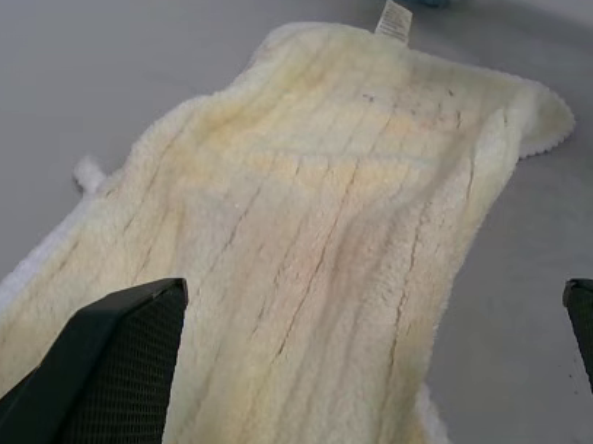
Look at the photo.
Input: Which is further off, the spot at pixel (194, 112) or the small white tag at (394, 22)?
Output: the small white tag at (394, 22)
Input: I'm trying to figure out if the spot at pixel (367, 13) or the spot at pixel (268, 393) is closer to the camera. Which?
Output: the spot at pixel (268, 393)
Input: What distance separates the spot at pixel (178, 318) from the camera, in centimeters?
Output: 10.0cm
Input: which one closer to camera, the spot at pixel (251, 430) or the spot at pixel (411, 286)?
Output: the spot at pixel (251, 430)
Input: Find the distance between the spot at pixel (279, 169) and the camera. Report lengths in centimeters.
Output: 24.4cm
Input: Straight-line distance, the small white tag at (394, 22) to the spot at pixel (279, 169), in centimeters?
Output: 21.2cm
